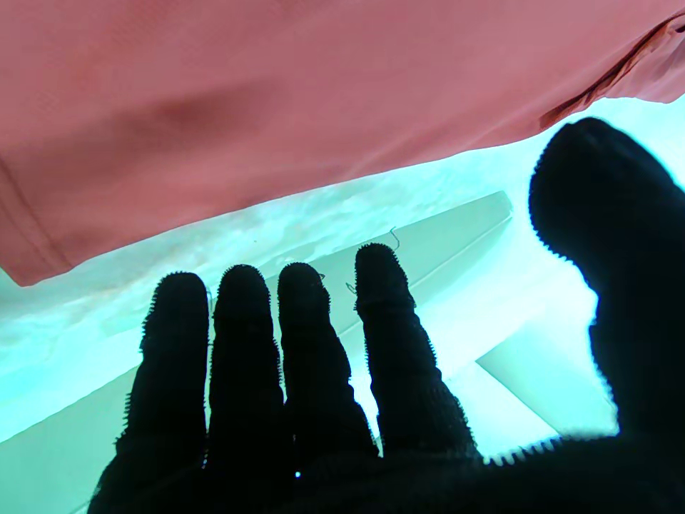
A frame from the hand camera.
Looking through the camera, pixel (x=494, y=21) is about 18.6 cm away.
Looking through the camera, pixel (x=370, y=302) is about 11.6 cm away.
Looking through the camera, pixel (x=320, y=135) is about 19.5 cm away.
Looking through the camera, pixel (x=47, y=303) is about 19.4 cm away.
Looking through the camera, pixel (x=496, y=173) is about 39.4 cm away.
Looking through the camera, pixel (x=61, y=407) is about 23.9 cm away.
In camera coordinates, pixel (x=237, y=90) has a depth of 14.4 cm.
The actual distance between pixel (x=47, y=303) and pixel (x=237, y=90) is close to 15.3 cm.
